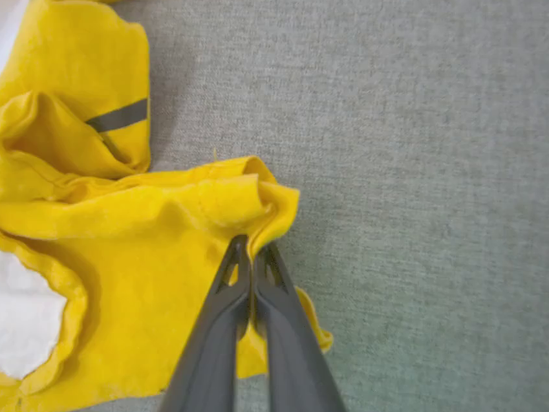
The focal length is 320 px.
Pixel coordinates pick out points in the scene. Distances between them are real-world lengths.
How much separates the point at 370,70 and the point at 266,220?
0.232ft

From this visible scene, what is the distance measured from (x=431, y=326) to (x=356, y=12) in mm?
118

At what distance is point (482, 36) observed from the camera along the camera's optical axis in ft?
0.388

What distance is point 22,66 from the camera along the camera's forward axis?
0.312ft

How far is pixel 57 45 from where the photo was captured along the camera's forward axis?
96 millimetres

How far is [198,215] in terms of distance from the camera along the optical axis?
3.75 inches

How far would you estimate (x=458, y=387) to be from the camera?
0.108 metres

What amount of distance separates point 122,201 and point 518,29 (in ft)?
0.502

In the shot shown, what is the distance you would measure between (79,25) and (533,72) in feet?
0.514

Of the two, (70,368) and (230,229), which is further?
(70,368)

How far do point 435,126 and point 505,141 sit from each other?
0.077ft

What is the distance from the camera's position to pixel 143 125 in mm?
113

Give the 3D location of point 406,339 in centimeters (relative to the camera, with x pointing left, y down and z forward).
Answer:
(-4.4, 4.5, 11.0)

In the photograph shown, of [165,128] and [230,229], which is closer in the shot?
[230,229]

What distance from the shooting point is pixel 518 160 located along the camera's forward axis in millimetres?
112

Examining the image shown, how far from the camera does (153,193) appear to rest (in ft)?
0.320

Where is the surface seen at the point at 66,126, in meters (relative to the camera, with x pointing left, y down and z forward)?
(0.070, -0.027, 0.101)

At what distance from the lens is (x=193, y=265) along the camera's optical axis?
0.367 ft

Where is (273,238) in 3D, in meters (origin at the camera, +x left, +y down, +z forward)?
(0.001, 0.009, 0.093)
